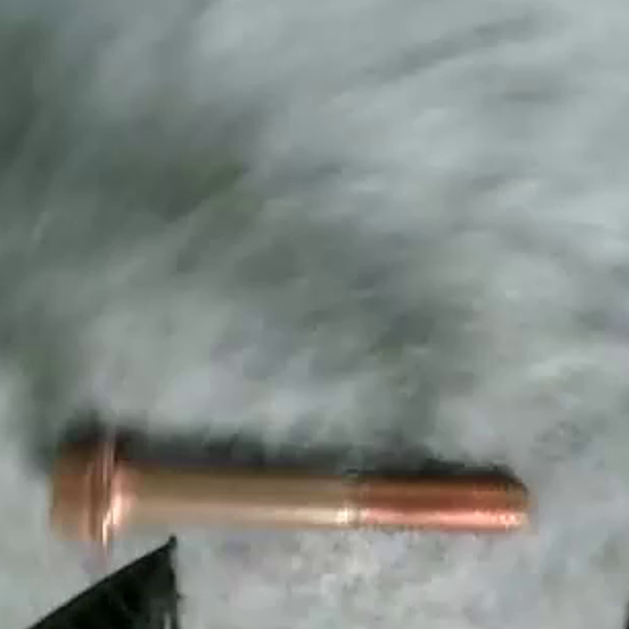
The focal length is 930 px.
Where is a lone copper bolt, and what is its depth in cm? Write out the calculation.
Pixel: (280, 498)
Opposite edges: (54, 491), (525, 491)
Size in the image = 525 - 54 = 471 px
Real size: about 7.7 cm
Distance = focal length * real size / size in the image = 930 * 7.7 / 471 = 15.2 cm
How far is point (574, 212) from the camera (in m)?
0.140
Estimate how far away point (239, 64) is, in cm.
13.4
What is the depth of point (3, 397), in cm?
15.3
